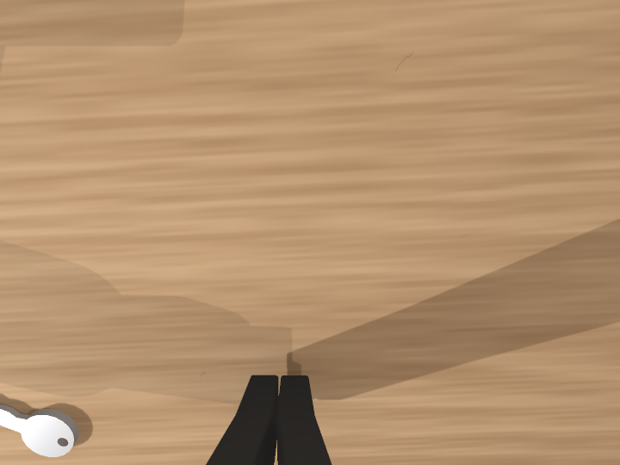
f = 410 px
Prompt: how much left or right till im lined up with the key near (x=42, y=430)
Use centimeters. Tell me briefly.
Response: 8.8 centimetres to the left, approximately.

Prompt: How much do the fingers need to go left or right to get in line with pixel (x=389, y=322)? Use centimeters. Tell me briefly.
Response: Best guess: 3.7 centimetres to the right.

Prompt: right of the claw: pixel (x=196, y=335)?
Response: No

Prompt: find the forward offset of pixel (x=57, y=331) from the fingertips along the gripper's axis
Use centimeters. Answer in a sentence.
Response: That'd be 0.6 centimetres.

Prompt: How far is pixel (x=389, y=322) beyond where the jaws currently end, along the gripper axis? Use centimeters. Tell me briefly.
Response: 0.5 centimetres in the pointing direction.

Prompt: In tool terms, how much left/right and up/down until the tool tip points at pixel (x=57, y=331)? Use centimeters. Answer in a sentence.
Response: 7.7 centimetres to the left and 2.3 centimetres up should do it.

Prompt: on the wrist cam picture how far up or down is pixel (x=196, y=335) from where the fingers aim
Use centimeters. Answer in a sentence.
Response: Pixel (x=196, y=335) is 2.1 centimetres up.

